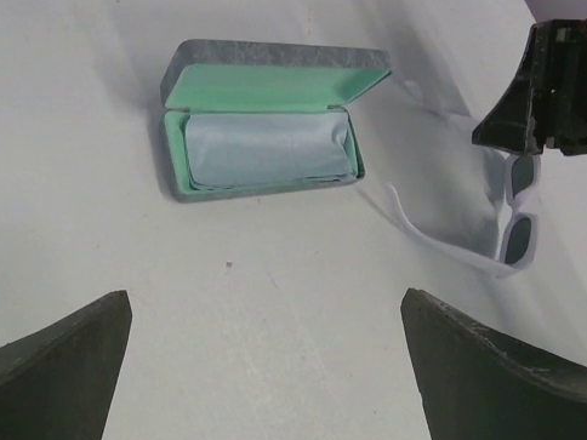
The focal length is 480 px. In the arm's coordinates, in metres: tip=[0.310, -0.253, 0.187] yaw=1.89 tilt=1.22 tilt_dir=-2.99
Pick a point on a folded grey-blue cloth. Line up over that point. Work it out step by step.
Folded grey-blue cloth: pixel (266, 150)
Going straight down, the gripper lands at: (154, 338)
Error right in the image ≈ 0.076 m
Error up in the image ≈ 0.147 m
Image right, in the arm's axes = (cos(yaw), sin(yaw)) = (cos(1.89), sin(1.89)) = (-0.314, 0.949)
Image up, in the arm's axes = (-sin(yaw), cos(yaw)) = (-0.949, -0.314)
Move = error right × image right + error up × image up = 0.076 × (-0.314, 0.949) + 0.147 × (-0.949, -0.314) = (-0.163, 0.026) m
New position = tip + move = (0.310, -0.253) + (-0.163, 0.026) = (0.147, -0.227) m
Length of the move = √((-0.163)² + 0.026²) = 0.165 m
Lined up already (within 0.02 m)? 0.165 ≥ 0.02, so no
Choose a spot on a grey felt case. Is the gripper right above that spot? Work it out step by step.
Grey felt case: pixel (272, 62)
Going straight down, the gripper lands at: (154, 338)
Error right in the image ≈ 0.047 m
Error up in the image ≈ 0.167 m
Image right, in the arm's axes = (cos(yaw), sin(yaw)) = (cos(1.89), sin(1.89)) = (-0.314, 0.949)
Image up, in the arm's axes = (-sin(yaw), cos(yaw)) = (-0.949, -0.314)
Move = error right × image right + error up × image up = 0.047 × (-0.314, 0.949) + 0.167 × (-0.949, -0.314) = (-0.173, -0.008) m
New position = tip + move = (0.310, -0.253) + (-0.173, -0.008) = (0.137, -0.261) m
Length of the move = √((-0.173)² + (-0.008)²) = 0.173 m
Lined up (within 0.02 m)? 0.173 ≥ 0.02, so no
